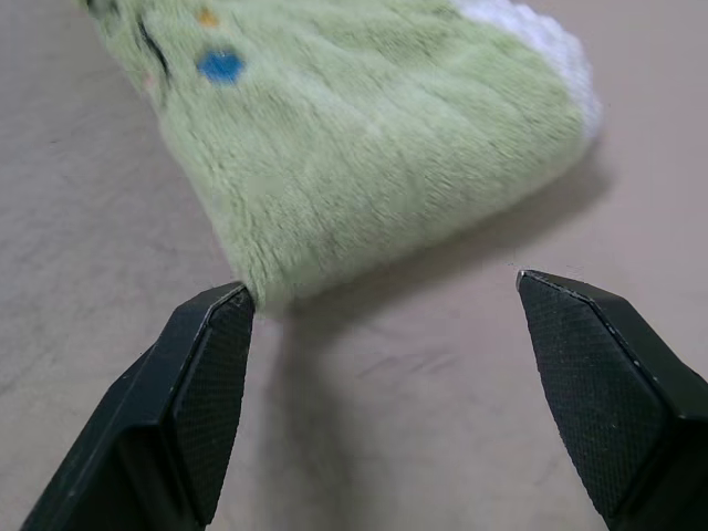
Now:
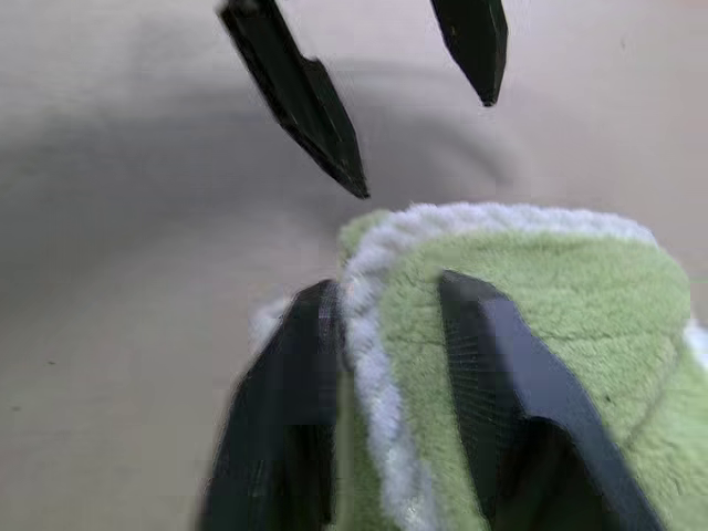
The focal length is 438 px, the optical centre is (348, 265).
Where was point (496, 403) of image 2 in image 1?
on the gripper
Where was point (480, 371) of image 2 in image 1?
on the gripper
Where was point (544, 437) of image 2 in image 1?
on the gripper
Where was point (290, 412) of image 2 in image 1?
on the gripper
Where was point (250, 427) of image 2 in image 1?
on the gripper
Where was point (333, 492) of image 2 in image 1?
on the gripper
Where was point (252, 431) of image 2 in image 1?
on the gripper
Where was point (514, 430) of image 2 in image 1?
on the gripper
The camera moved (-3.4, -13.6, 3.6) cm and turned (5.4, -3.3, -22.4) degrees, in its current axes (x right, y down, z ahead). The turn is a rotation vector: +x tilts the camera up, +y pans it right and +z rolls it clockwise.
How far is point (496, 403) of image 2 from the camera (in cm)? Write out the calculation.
Match in image 1: it moves with the camera, so can't triangulate
Estimated depth ≈ 6.4 cm
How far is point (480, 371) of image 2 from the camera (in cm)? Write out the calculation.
Match in image 1: it moves with the camera, so can't triangulate
Estimated depth ≈ 7.0 cm
